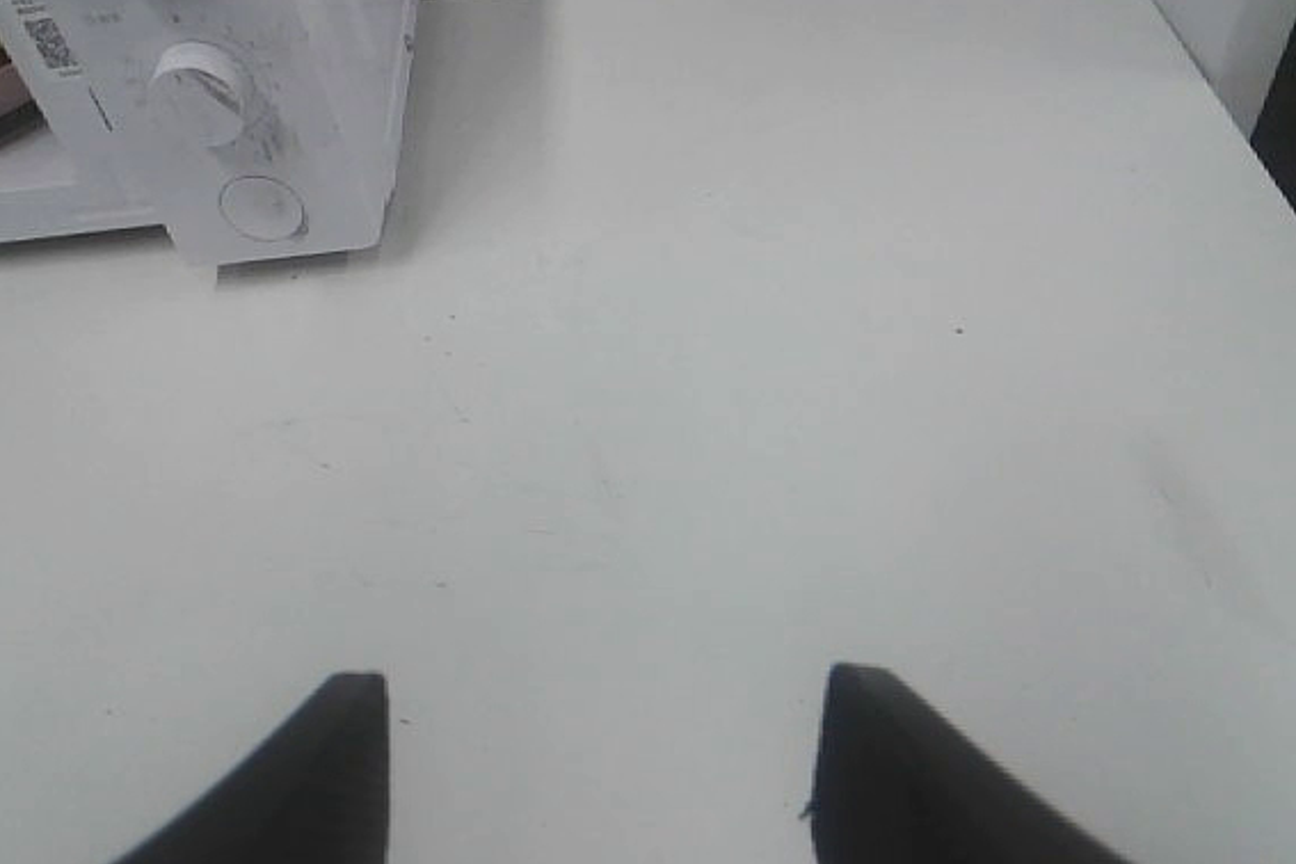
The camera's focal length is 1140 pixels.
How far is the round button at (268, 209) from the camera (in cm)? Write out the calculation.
Real span ≈ 3.6 cm
Edge pixels: (220, 209), (302, 209)
Span in the image = 302 - 220 = 82 px
Distance = focal length * real span / span in the image = 1140 * 3.6 / 82 = 50.0 cm
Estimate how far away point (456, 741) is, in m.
0.384
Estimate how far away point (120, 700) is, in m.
0.409
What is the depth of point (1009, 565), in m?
0.401
